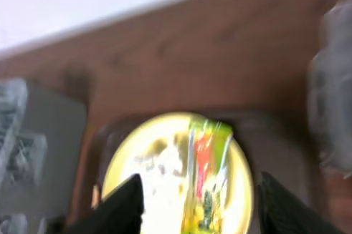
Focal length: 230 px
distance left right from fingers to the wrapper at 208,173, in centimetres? Right 1.4 centimetres
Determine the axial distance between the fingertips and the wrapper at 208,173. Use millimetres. About 136 millimetres
